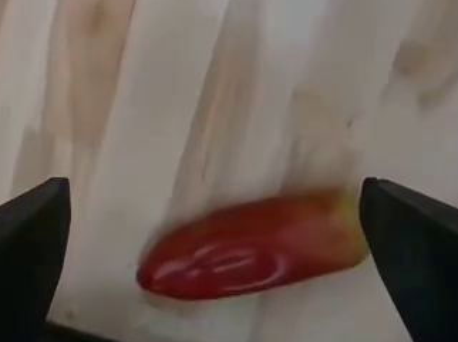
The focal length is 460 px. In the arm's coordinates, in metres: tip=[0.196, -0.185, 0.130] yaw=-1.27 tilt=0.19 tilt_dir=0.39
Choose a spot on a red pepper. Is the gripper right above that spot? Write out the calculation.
Red pepper: at (252, 258)
Going straight down, the gripper lands at: (200, 110)
Offset right in the picture ≈ 0.025 m
Offset up in the picture ≈ -0.069 m
Picture right, in the arm's axes = (cos(yaw), sin(yaw)) = (cos(-1.27), sin(-1.27)) = (0.296, -0.955)
Picture up, in the arm's axes = (-sin(yaw), cos(yaw)) = (0.955, 0.296)
Move = offset right × picture right + offset up × picture up = 0.025 × (0.296, -0.955) + (-0.069) × (0.955, 0.296) = (-0.058, -0.044) m
Target = tip + move = (0.196, -0.185) + (-0.058, -0.044) = (0.138, -0.229) m
Length of the move = √((-0.058)² + (-0.044)²) = 0.073 m
Lined up (within 0.02 m)? 0.073 ≥ 0.02, so no
